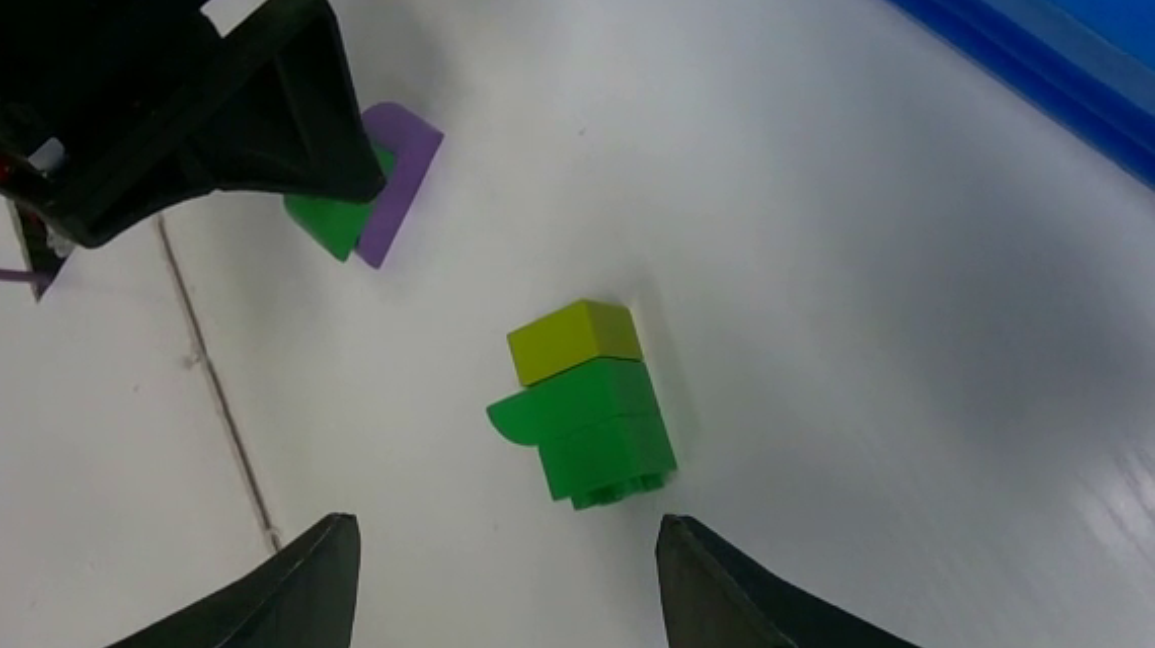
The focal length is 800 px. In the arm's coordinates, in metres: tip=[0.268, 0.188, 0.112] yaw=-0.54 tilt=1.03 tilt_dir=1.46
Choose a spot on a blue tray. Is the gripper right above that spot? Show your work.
Blue tray: pixel (1048, 5)
Going straight down, the gripper lands at: (734, 500)
Gap right in the image ≈ 0.089 m
Gap up in the image ≈ 0.127 m
Image right, in the arm's axes = (cos(yaw), sin(yaw)) = (cos(-0.54), sin(-0.54)) = (0.858, -0.514)
Image up, in the arm's axes = (-sin(yaw), cos(yaw)) = (0.514, 0.858)
Move = gap right × image right + gap up × image up = 0.089 × (0.858, -0.514) + 0.127 × (0.514, 0.858) = (0.142, 0.063) m
New position = tip + move = (0.268, 0.188) + (0.142, 0.063) = (0.410, 0.251) m
Length of the move = √(0.142² + 0.063²) = 0.155 m
Lined up (within 0.02 m)? 0.155 ≥ 0.02, so no
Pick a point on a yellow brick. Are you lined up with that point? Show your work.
Yellow brick: pixel (584, 331)
Going straight down, the gripper lands at: (734, 500)
Gap right in the image ≈ -0.036 m
Gap up in the image ≈ 0.053 m
Image right, in the arm's axes = (cos(yaw), sin(yaw)) = (cos(-0.54), sin(-0.54)) = (0.858, -0.514)
Image up, in the arm's axes = (-sin(yaw), cos(yaw)) = (0.514, 0.858)
Move = gap right × image right + gap up × image up = -0.036 × (0.858, -0.514) + 0.053 × (0.514, 0.858) = (-0.004, 0.064) m
New position = tip + move = (0.268, 0.188) + (-0.004, 0.064) = (0.264, 0.252) m
Length of the move = √((-0.004)² + 0.064²) = 0.064 m
Lined up (within 0.02 m)? 0.064 ≥ 0.02, so no
